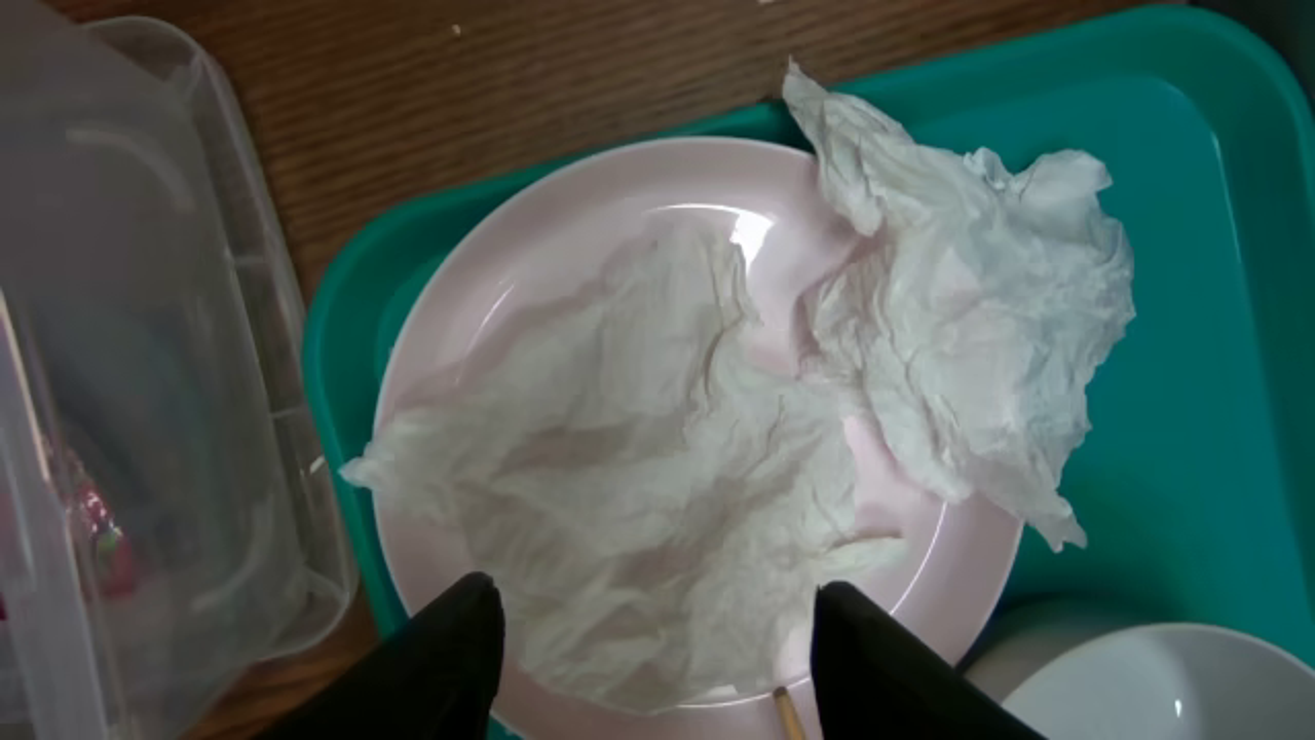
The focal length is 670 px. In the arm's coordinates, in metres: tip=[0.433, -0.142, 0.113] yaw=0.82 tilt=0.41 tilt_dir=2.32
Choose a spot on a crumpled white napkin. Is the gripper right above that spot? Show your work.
Crumpled white napkin: pixel (679, 484)
Where the gripper would land: (645, 464)
Error right in the image ≈ 0.011 m
Error up in the image ≈ -0.006 m
Image right, in the arm's axes = (cos(yaw), sin(yaw)) = (cos(0.82), sin(0.82)) = (0.682, 0.731)
Image up, in the arm's axes = (-sin(yaw), cos(yaw)) = (-0.731, 0.682)
Move = error right * image right + error up * image up = 0.011 * (0.682, 0.731) + (-0.006) * (-0.731, 0.682) = (0.012, 0.004) m
Target = tip + move = (0.433, -0.142) + (0.012, 0.004) = (0.445, -0.138) m
Distance to move = sqrt(0.012^2 + 0.004^2) = 0.013 m
Lined up (within 0.02 m)? 0.013 < 0.02, so yes
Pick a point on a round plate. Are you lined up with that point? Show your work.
Round plate: pixel (516, 270)
Where the gripper would land: (645, 464)
Error right in the image ≈ -0.036 m
Error up in the image ≈ 0.058 m
Image right, in the arm's axes = (cos(yaw), sin(yaw)) = (cos(0.82), sin(0.82)) = (0.682, 0.731)
Image up, in the arm's axes = (-sin(yaw), cos(yaw)) = (-0.731, 0.682)
Move = error right * image right + error up * image up = -0.036 * (0.682, 0.731) + 0.058 * (-0.731, 0.682) = (-0.067, 0.013) m
Target = tip + move = (0.433, -0.142) + (-0.067, 0.013) = (0.366, -0.129) m
Distance to move = sqrt((-0.067)^2 + 0.013^2) = 0.068 m
Lined up (within 0.02 m)? 0.068 >= 0.02, so no
